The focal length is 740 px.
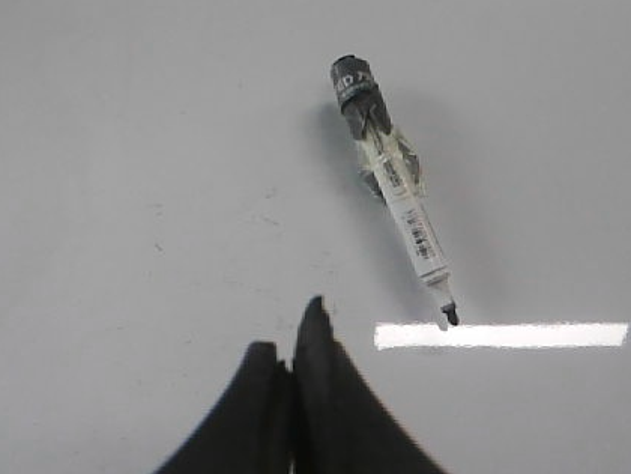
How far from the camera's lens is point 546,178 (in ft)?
1.19

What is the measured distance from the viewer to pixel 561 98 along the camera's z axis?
37.2cm

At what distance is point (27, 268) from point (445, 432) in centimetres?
21.4

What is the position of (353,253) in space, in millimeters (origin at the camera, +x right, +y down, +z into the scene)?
(18, 8, 357)

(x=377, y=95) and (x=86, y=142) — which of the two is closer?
(x=377, y=95)

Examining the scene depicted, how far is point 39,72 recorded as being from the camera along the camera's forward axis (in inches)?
15.24

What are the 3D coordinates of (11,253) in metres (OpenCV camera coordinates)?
(-0.150, 0.008, 0.364)

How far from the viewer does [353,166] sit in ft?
1.21

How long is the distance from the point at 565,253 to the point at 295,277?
0.13 m

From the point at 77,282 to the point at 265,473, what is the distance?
30.5 cm

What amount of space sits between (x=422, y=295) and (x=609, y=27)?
16.8cm

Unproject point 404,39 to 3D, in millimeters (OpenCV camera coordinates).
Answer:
(46, -101, 382)

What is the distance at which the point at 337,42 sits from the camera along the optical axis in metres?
0.38

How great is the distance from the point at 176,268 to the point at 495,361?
0.16 m

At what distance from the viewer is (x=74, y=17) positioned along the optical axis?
0.39m

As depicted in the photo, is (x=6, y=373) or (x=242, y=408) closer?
(x=242, y=408)

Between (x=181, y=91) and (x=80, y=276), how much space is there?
107mm

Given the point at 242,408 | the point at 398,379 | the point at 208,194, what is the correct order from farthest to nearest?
the point at 208,194 → the point at 398,379 → the point at 242,408

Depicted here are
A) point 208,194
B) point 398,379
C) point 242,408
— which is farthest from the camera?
point 208,194

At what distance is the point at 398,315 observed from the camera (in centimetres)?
34.9

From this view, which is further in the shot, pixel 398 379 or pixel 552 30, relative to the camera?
pixel 552 30

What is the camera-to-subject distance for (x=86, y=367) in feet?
1.15

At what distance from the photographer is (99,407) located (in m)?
0.34
